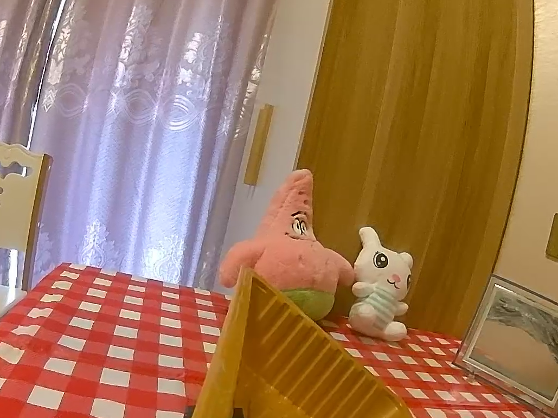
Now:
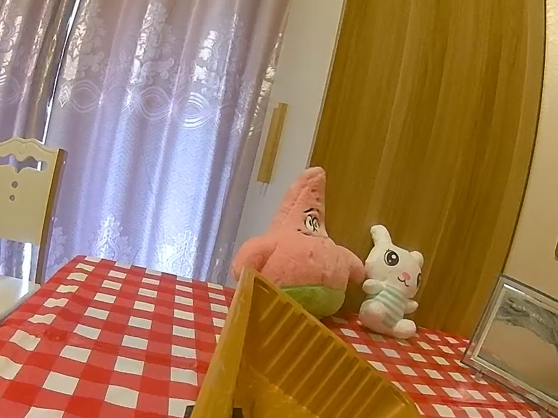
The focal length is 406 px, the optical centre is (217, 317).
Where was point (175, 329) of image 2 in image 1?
[162, 337]
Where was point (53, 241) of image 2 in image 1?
[39, 247]
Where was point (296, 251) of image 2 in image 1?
[285, 255]
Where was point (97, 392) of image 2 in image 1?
[83, 405]
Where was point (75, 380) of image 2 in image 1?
[60, 394]
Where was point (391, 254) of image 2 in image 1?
[380, 256]
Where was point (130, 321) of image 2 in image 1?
[116, 330]
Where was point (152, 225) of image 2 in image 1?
[139, 230]
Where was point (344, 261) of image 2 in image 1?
[333, 264]
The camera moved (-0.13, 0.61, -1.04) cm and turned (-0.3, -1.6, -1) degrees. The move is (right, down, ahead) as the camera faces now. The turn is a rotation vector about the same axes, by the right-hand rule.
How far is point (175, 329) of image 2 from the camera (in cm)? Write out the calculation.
Match in image 1: (162, 337)
Lens distortion: small
With the camera's turn undone = (162, 337) rotated by (0.3, 1.6, 1) degrees = (173, 334)
Parallax in y = 334 - 329 = 5 px, too small to triangulate
Depth by eye ~ 49.5 cm
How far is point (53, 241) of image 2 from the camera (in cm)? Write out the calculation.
Match in image 1: (39, 247)
Lens distortion: too large to triangulate
Depth by eye ~ 148.5 cm
